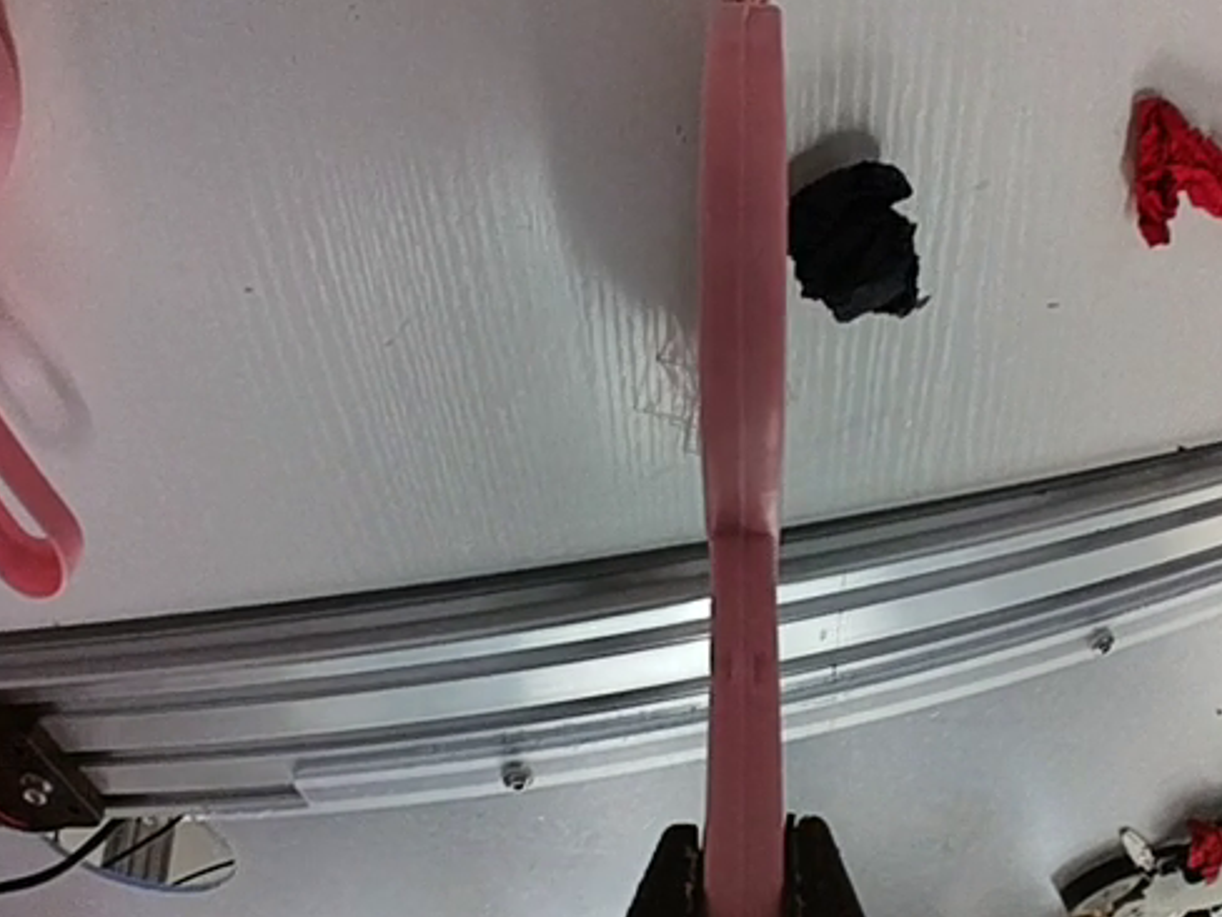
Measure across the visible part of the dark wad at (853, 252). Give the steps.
Physical size ≈ 3.7 cm
Opposite edges: (844, 165), (861, 315)
Size in the image = √((861 − 844)² + (315 − 165)²) = 151 px
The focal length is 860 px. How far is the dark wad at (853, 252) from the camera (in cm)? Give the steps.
Depth = focal length × physical size / size in the image = 860 × 3.7 / 151 = 21.1 cm
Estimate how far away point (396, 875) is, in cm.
32.0
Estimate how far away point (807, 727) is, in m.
0.31
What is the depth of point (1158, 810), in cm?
50.0
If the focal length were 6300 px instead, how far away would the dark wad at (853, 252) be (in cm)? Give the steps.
Depth = focal length × physical size / size in the image = 6300 × 3.7 / 151 = 154.4 cm
